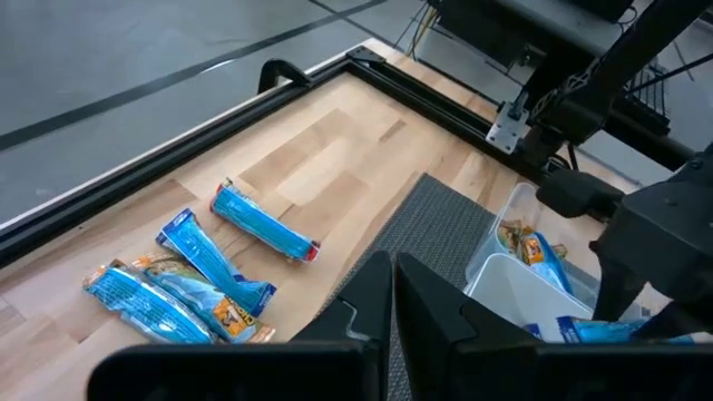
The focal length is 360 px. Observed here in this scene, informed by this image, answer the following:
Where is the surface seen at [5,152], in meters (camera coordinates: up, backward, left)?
(0.187, -1.288, 1.278)

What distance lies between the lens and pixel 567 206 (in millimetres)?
257

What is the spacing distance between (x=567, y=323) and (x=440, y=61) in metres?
2.926

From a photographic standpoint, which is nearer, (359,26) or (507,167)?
(507,167)

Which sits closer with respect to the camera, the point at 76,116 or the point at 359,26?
the point at 76,116

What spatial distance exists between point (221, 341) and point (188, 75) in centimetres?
192.0

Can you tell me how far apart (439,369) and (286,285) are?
309 mm

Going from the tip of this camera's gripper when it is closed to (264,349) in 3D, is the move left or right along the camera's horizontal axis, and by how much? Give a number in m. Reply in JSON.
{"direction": "left", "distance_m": 0.019}

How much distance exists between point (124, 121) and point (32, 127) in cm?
30.3

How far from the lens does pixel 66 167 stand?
1315 millimetres

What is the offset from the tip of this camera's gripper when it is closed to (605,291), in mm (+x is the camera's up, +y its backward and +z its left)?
(-42, -138, -160)

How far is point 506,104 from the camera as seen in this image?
723 mm

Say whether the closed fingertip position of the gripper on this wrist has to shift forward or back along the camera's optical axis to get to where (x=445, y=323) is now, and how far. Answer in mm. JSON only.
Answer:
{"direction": "back", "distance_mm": 46}

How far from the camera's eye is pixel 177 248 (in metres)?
0.327

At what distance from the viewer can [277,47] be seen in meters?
2.276

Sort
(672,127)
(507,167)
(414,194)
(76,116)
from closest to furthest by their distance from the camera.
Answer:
(414,194), (507,167), (672,127), (76,116)

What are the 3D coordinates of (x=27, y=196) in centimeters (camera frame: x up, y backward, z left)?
(2.5, -120.1, 111.9)

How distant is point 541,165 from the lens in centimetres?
60.6

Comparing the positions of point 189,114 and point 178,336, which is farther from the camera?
point 189,114

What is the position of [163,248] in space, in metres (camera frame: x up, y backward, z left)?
(-0.043, -0.342, 0.188)

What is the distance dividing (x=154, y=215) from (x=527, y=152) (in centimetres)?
54.7

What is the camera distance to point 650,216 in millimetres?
178

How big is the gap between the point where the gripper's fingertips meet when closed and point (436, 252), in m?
0.345

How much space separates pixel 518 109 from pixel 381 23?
2624mm

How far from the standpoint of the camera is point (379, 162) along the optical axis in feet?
1.719

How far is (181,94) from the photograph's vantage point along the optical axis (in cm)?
174.9

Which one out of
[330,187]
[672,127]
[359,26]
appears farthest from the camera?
[359,26]
